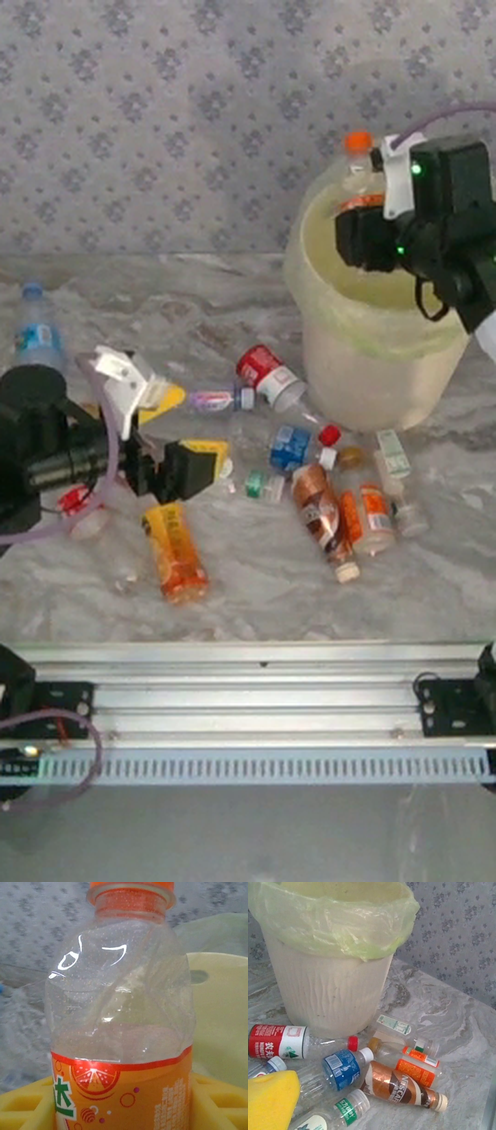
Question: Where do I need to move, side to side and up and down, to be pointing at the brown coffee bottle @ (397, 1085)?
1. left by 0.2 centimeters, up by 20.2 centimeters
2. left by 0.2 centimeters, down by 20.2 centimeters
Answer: 2.

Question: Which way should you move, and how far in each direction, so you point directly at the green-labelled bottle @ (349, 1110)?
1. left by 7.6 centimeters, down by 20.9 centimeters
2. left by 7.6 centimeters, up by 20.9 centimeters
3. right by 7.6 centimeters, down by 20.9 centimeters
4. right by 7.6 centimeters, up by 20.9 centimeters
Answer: 1.

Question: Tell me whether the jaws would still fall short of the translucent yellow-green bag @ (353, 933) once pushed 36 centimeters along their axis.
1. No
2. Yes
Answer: 1.

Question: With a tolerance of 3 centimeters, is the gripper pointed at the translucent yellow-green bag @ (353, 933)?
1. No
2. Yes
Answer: 1.

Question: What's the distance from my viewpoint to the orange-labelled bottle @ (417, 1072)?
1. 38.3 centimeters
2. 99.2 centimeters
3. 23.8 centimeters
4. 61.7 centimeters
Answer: 1.

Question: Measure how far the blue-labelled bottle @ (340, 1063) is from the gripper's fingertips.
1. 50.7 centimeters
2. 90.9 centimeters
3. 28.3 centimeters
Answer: 3.

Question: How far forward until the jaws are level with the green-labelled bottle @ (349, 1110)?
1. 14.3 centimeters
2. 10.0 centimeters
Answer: 1.

